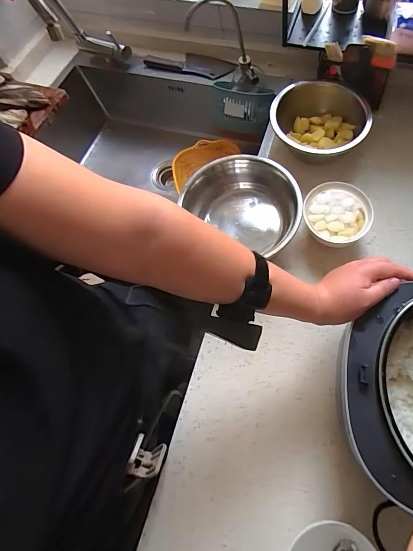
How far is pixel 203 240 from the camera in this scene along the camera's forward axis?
0.365m

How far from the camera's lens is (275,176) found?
0.666 metres

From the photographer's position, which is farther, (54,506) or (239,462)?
(239,462)

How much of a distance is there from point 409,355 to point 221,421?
12.13 inches

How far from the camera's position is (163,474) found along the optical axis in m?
0.605

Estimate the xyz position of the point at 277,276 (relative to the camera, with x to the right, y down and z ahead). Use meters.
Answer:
(0.092, -0.006, 0.413)

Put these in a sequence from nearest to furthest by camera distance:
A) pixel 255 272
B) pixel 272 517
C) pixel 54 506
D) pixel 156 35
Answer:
pixel 54 506 → pixel 255 272 → pixel 272 517 → pixel 156 35

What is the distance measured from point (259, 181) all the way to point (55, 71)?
0.701 m

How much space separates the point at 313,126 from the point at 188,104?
0.394m

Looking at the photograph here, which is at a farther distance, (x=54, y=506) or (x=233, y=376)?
(x=233, y=376)

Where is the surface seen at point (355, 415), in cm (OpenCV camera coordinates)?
(18.6, 15.8, 42.6)

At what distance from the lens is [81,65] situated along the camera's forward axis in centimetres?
93.0

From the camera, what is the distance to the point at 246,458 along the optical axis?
0.586m

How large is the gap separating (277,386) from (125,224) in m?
0.409

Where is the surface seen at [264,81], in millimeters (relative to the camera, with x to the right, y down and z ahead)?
(163, -537, 823)

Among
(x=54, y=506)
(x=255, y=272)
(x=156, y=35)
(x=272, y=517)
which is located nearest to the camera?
(x=54, y=506)

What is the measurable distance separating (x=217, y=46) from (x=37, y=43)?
492mm

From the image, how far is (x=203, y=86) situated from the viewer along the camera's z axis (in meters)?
0.833

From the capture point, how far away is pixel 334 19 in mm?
649

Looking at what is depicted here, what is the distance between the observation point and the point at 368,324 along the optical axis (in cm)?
43.9

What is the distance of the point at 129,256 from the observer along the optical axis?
336 mm

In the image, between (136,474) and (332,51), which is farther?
(332,51)

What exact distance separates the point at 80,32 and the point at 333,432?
1070 millimetres
